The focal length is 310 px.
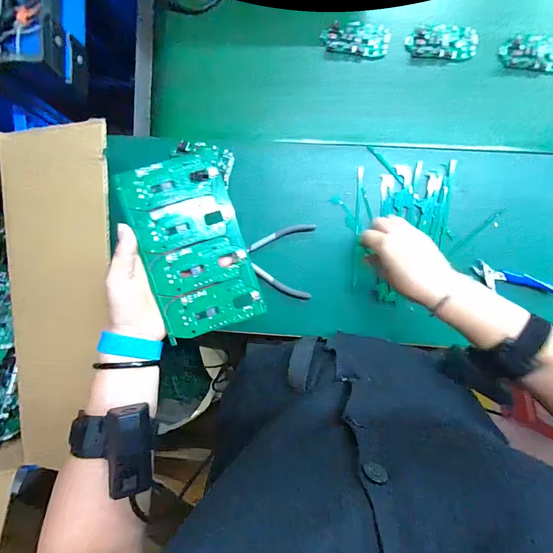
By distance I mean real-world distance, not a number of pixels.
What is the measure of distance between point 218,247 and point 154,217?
7.5cm

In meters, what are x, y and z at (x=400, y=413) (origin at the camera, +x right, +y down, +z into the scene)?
(0.093, 0.103, 0.236)

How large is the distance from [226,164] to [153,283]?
0.768 ft

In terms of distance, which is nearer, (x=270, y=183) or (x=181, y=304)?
(x=181, y=304)

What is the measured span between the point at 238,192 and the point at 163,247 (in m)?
0.19

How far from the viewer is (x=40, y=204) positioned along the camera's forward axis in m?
0.48

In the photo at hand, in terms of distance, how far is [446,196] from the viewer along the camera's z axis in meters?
0.47

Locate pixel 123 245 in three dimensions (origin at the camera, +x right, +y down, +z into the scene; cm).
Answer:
(-14.5, -2.9, 29.8)

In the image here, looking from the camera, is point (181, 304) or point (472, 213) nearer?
point (181, 304)

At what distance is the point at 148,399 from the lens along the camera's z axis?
12.81 inches

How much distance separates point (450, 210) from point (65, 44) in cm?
58.9

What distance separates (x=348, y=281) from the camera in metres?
0.51

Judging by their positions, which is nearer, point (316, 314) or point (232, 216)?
point (232, 216)

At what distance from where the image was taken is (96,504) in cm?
27.2

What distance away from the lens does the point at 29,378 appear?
0.48 meters

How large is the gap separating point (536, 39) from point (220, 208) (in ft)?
1.68

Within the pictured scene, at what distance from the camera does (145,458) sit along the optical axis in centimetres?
27.2

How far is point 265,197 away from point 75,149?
1.080 ft

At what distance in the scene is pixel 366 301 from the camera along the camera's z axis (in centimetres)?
50.4

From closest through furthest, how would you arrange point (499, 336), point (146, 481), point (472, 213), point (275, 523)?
point (275, 523) → point (146, 481) → point (499, 336) → point (472, 213)

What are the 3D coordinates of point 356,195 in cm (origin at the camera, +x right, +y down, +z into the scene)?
(12.1, -12.3, 47.7)

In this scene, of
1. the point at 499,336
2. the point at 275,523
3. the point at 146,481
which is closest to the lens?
the point at 275,523

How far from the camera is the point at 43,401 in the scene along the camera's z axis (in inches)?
19.81
